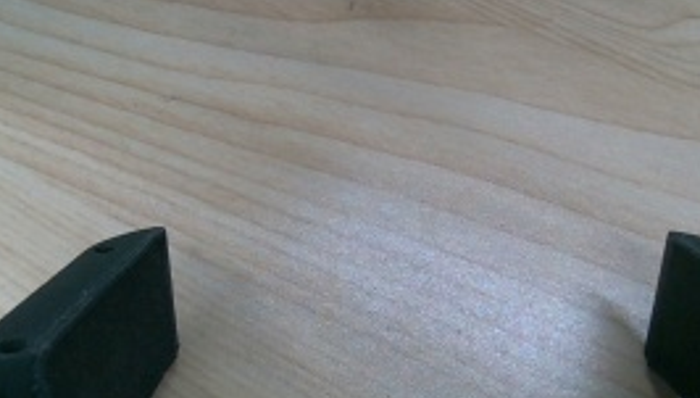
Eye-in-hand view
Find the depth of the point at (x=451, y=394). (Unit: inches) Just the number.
2.3
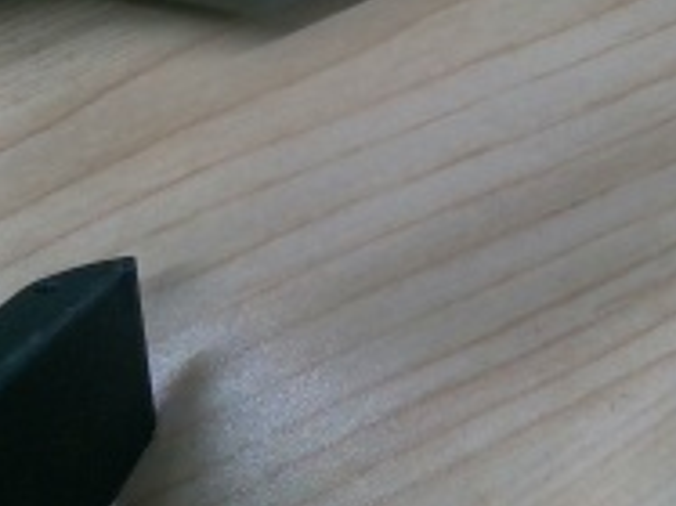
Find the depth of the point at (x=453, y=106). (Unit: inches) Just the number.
6.2
